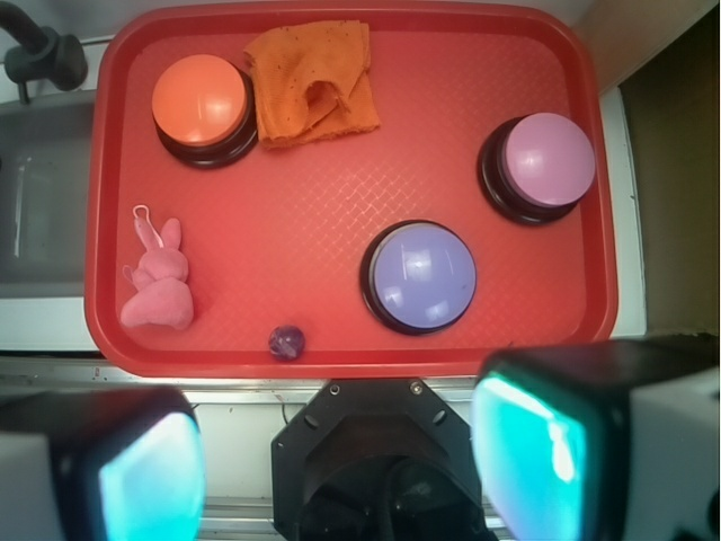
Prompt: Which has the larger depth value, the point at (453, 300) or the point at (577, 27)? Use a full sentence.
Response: Between the point at (453, 300) and the point at (577, 27), the greater distance from the camera belongs to the point at (577, 27).

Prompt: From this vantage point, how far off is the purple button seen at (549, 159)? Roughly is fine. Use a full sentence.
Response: The estimated depth of the purple button seen at (549, 159) from the camera is 263 millimetres.

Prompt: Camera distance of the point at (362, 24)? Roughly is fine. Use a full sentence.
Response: The z-distance from the camera to the point at (362, 24) is 295 millimetres.

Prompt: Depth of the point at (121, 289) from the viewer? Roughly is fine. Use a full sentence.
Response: Judging by eye, the point at (121, 289) is 286 millimetres from the camera.

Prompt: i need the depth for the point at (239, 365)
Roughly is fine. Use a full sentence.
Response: Seen from the camera, the point at (239, 365) lies at a depth of 274 millimetres.

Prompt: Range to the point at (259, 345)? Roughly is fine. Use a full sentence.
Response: The point at (259, 345) sits 288 millimetres from the camera.

